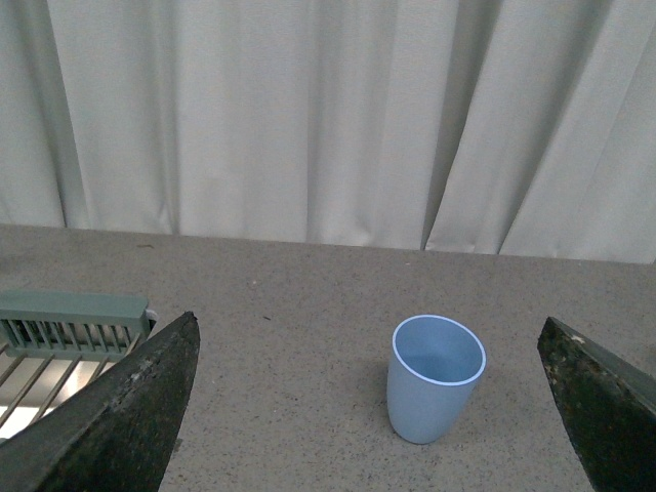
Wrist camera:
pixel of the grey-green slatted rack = [72, 324]
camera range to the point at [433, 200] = 63.9 cm
